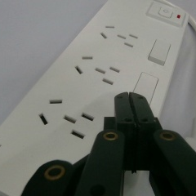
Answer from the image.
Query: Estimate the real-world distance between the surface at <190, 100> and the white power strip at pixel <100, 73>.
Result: 86 mm
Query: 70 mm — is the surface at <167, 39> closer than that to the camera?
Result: No
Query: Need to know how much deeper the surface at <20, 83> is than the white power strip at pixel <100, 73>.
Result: 22 mm
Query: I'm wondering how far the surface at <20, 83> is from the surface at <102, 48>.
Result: 75 mm
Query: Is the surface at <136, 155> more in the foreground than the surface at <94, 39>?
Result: Yes
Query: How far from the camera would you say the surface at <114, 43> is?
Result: 148 mm
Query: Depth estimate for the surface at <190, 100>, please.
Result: 152 mm
